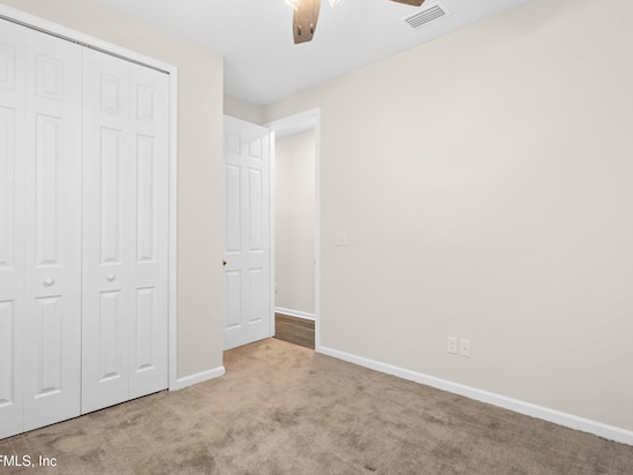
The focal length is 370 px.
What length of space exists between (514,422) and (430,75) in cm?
245

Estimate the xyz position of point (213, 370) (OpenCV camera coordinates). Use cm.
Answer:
(-82, 106, 290)

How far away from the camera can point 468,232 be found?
2.67 m

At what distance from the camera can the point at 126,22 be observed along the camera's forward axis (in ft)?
7.89

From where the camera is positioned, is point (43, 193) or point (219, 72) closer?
point (43, 193)

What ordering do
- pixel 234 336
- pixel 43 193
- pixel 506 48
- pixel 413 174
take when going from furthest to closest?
pixel 234 336
pixel 413 174
pixel 506 48
pixel 43 193

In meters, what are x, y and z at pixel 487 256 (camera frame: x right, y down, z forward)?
(1.17, 0.13, 2.59)

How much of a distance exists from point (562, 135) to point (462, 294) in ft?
3.89

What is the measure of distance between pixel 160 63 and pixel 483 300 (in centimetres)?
282

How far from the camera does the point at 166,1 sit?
2268mm

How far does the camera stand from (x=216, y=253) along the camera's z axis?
2.95m

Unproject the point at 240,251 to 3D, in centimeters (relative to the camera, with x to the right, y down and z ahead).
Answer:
(-80, 15, 381)

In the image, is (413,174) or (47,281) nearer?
(47,281)

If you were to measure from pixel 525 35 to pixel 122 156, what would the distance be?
274 cm

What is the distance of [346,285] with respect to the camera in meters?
3.38

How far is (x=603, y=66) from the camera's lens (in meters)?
2.17

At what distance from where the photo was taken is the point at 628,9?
2.10 meters

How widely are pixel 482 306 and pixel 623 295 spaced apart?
29.5 inches

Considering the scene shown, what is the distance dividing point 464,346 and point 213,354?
1.90 metres

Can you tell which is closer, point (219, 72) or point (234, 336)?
point (219, 72)

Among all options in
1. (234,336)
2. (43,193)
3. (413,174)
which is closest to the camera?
(43,193)

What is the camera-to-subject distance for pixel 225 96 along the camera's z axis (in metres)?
3.83

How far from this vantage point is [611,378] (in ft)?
7.05
